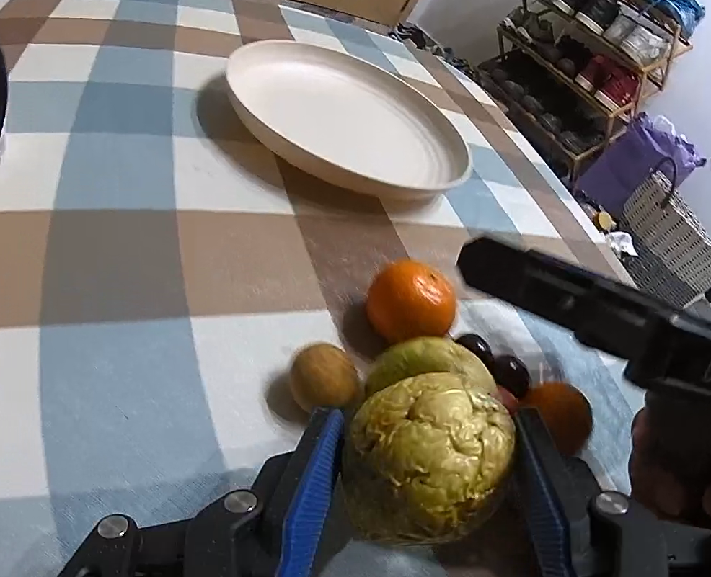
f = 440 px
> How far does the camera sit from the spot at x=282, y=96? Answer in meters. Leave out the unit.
0.350
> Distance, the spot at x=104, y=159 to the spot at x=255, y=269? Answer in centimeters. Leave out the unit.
12.2
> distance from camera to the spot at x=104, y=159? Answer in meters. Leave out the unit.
0.231
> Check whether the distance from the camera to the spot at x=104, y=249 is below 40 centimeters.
yes
